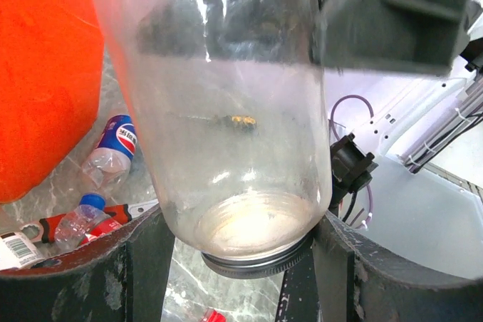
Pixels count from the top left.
### A puck slides from the label at pixel (x=9, y=252) horizontally toward the left border of the image. Will it go over the image's central vertical line?
A: no
B: yes
A

### To set a cup down right next to the label at pixel (x=9, y=252), which side of the image should it go on, right or left?
A: left
B: right
A

